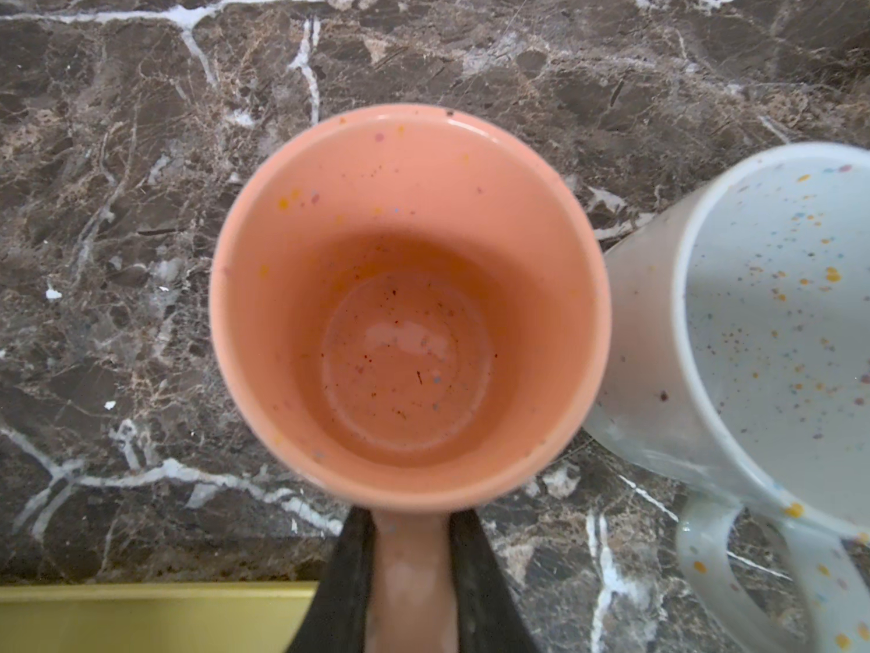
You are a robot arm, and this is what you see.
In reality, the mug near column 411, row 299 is 80 mm wide.
